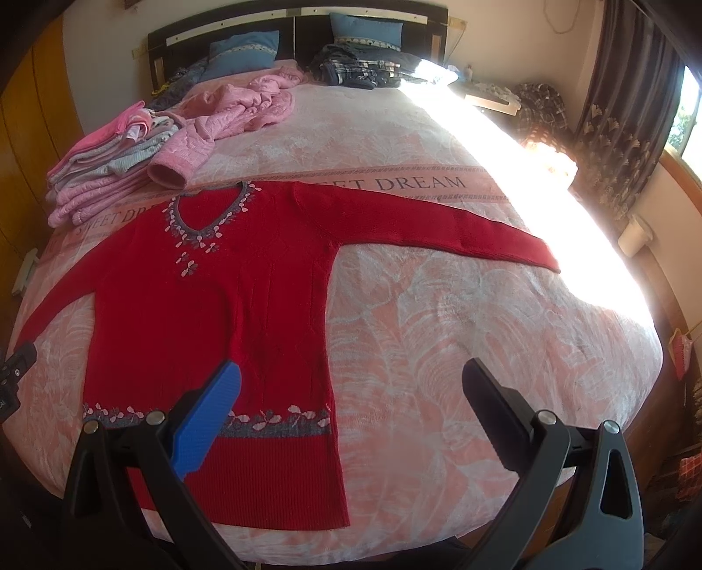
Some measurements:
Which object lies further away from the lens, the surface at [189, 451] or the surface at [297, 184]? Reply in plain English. The surface at [297, 184], by depth.
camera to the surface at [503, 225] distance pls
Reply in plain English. Somewhere near 46.3 cm.
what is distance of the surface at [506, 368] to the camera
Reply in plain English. Depth: 30.2 cm.
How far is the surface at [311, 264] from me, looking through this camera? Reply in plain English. 38.3 cm.
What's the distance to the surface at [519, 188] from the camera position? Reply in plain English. Around 56.2 cm.
